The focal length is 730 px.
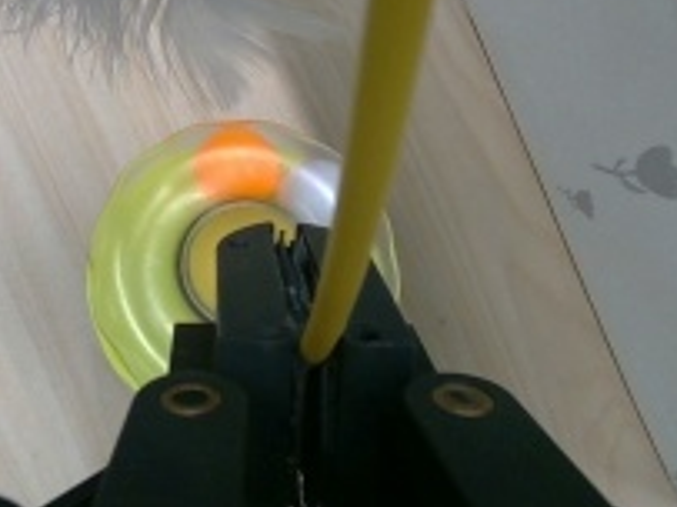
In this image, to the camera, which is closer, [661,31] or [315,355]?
[315,355]

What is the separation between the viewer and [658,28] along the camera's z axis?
225 mm

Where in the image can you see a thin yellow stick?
(385, 91)

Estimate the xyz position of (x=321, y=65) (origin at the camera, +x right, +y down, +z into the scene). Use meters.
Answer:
(-0.008, -0.081, 0.312)

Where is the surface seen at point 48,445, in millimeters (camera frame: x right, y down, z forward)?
(-120, 80, 286)

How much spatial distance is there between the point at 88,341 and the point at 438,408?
0.801 ft

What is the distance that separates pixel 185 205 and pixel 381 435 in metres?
0.103

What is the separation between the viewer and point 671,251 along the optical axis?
26.4 cm

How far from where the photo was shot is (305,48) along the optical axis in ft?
1.018

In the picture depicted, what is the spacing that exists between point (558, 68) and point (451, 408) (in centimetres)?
22.9

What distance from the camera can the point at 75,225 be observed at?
28.9cm

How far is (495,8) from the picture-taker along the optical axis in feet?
0.986

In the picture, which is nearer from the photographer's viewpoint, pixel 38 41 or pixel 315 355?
pixel 315 355

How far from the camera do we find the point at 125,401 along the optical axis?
29.3 cm

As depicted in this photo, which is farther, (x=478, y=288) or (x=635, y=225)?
(x=478, y=288)

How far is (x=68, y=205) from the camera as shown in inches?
11.37

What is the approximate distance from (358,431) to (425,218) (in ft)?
0.792

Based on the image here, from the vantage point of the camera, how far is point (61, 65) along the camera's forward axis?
0.948 feet
